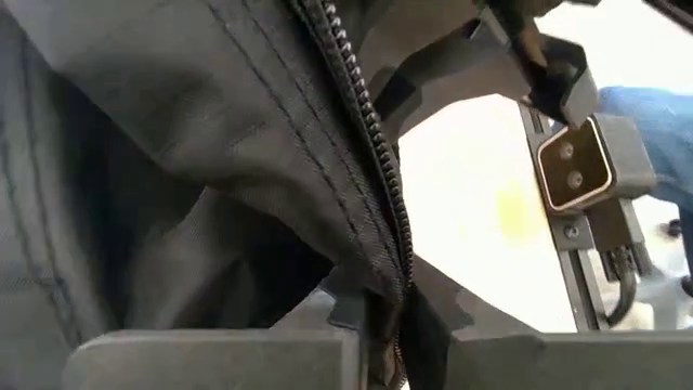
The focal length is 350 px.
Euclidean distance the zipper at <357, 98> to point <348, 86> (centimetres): 0.3
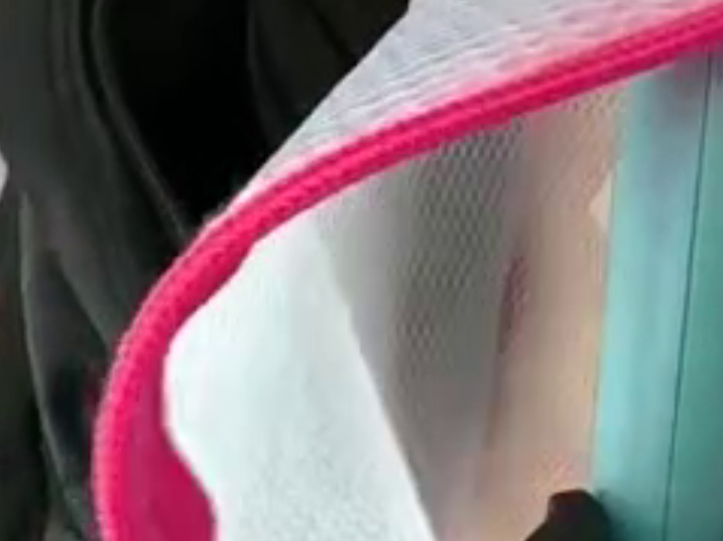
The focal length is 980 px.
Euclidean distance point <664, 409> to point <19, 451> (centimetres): 51.8
